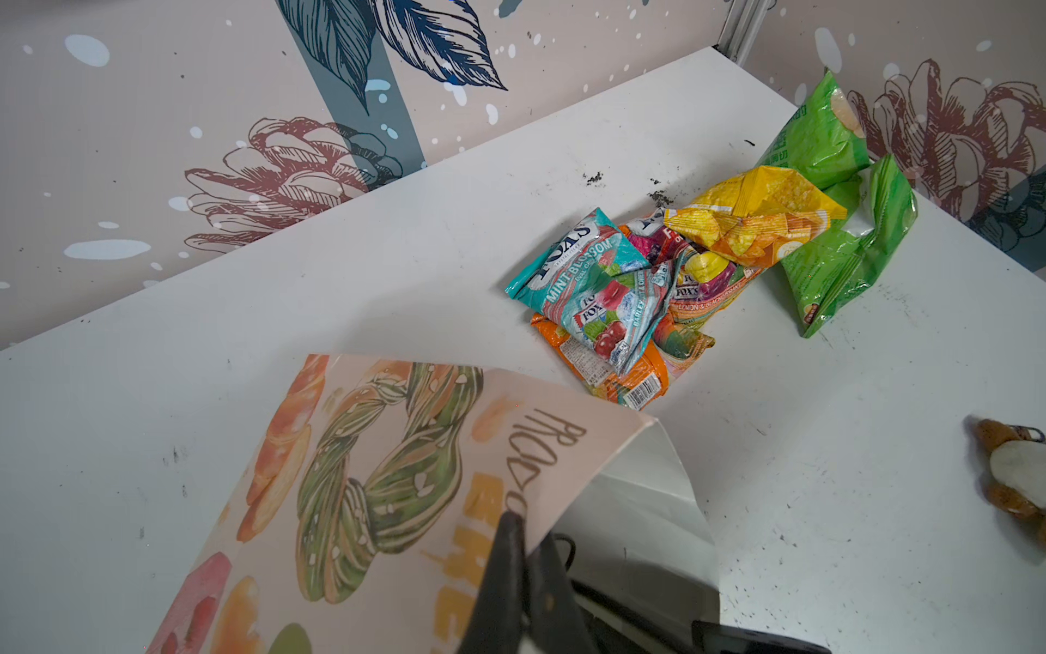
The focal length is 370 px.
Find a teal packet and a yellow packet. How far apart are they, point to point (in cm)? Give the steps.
Teal packet: at (590, 284), depth ≈ 35.2 cm
Yellow packet: at (764, 212), depth ≈ 33.9 cm
Difference in the image plane ≈ 17.0 cm
Depth difference = 35.2 - 33.9 = 1.3 cm
Straight-line distance = √(difference in the image plane² + depth difference²) = √(17.0² + 1.3²) = 17.0 cm
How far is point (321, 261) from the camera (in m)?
0.450
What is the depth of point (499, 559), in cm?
7.6
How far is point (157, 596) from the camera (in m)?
0.304
